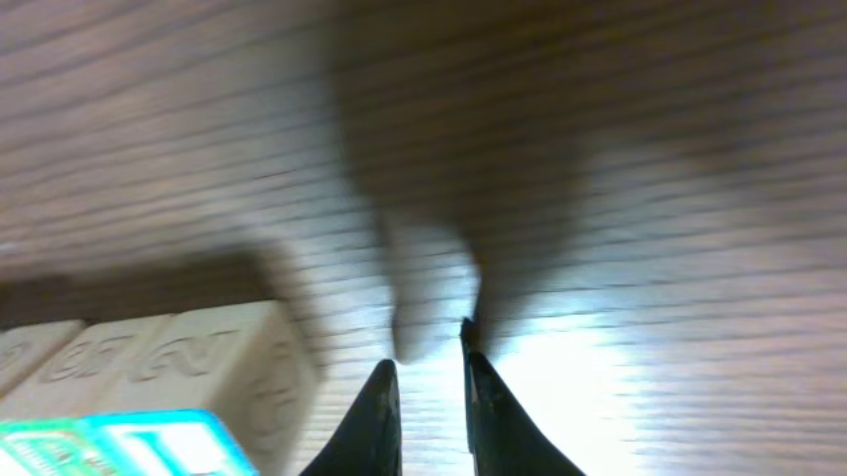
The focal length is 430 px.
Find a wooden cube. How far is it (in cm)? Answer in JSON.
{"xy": [225, 365], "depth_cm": 8.2}
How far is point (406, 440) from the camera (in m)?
0.12
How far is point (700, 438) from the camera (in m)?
0.10
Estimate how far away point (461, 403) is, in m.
0.11
